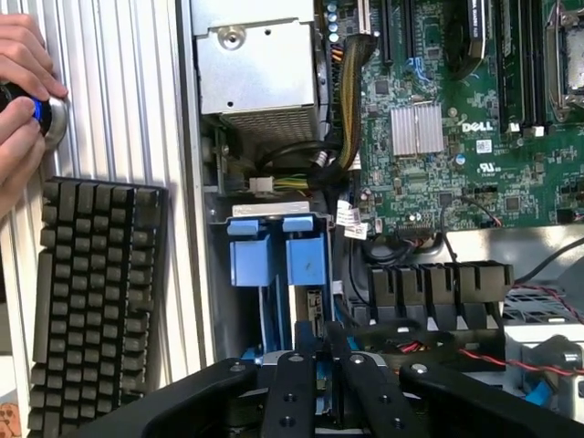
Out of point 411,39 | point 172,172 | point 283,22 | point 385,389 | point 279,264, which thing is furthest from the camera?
point 172,172

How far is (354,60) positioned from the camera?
25.1cm

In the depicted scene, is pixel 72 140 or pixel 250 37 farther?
pixel 72 140

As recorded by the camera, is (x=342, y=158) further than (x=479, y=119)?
No

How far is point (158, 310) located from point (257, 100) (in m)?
0.268

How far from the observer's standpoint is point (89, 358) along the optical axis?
1.173ft

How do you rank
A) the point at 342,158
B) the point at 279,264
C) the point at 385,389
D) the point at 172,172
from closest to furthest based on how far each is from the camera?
the point at 385,389 < the point at 279,264 < the point at 342,158 < the point at 172,172

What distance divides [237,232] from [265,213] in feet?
0.064

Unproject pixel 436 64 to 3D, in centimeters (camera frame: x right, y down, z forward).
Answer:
(13.2, -14.5, 32.5)

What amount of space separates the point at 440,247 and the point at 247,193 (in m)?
0.199

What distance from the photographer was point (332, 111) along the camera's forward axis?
0.334 m

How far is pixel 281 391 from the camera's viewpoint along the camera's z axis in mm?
87

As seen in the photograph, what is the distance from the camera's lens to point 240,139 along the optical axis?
240mm

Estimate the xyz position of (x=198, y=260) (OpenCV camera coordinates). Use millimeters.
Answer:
(-51, 21, 198)

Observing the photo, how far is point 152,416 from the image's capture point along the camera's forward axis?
7.9 cm

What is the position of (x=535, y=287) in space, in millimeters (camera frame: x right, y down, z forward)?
(221, 59, 323)

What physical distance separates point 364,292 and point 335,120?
163mm

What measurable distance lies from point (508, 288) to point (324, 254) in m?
0.148

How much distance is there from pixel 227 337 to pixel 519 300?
24.5 centimetres

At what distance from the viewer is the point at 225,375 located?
97 millimetres

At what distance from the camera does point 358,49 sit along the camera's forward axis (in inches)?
9.94

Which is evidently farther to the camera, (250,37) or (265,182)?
(265,182)

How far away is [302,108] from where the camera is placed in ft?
0.645
